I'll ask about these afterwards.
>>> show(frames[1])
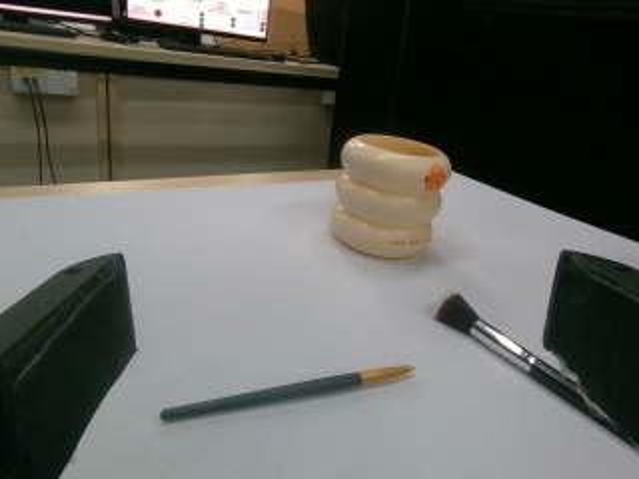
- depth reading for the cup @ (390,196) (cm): 38.2
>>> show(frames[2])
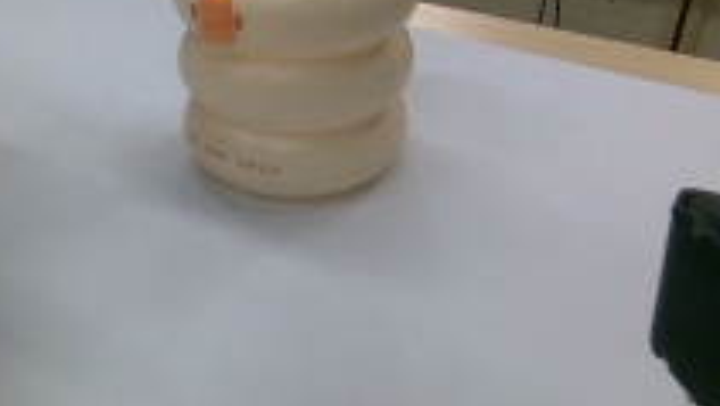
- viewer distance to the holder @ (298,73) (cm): 28.5
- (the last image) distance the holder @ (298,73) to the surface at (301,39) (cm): 1.6
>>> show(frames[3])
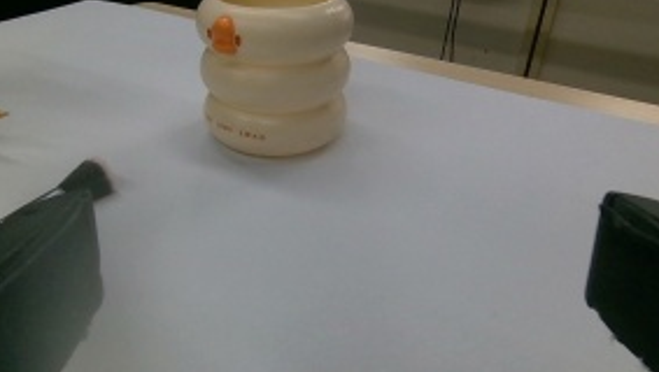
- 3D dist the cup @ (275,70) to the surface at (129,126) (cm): 13.9
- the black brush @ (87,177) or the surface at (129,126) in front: black brush @ (87,177)
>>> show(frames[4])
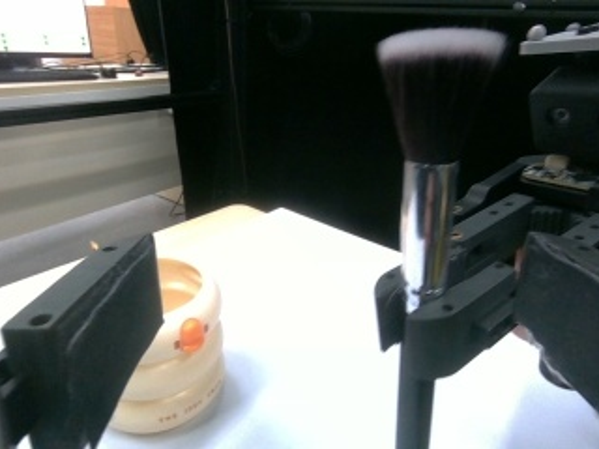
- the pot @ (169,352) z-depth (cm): 25.2
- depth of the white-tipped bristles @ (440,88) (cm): 8.7
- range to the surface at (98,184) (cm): 155.7
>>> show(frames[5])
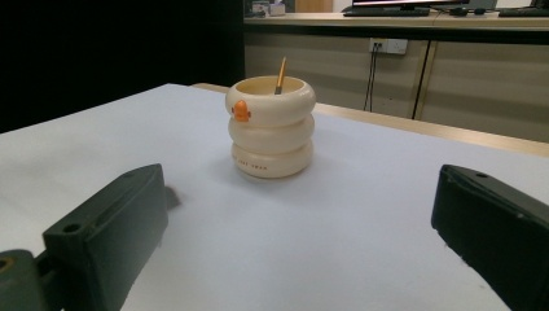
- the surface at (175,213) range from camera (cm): 28.4
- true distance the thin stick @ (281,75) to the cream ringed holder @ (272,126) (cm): 8.6
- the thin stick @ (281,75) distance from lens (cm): 34.6
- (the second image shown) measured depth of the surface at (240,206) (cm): 31.6
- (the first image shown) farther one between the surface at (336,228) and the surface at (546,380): surface at (336,228)
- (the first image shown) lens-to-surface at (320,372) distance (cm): 25.4
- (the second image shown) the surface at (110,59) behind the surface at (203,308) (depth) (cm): 17.4
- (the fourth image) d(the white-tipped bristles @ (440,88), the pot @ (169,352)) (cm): 22.7
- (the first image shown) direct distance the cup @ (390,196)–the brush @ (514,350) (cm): 15.7
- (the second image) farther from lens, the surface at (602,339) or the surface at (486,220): surface at (486,220)
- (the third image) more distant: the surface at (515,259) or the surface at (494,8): surface at (494,8)
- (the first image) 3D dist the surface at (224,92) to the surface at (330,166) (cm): 49.3
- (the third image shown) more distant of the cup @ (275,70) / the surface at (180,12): surface at (180,12)
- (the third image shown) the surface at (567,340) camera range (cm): 22.7
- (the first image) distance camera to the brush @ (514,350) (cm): 29.3
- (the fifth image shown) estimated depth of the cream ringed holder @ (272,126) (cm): 29.3
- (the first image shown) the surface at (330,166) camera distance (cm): 164.7
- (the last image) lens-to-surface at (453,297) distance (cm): 19.5
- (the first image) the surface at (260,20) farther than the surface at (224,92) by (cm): 26.8
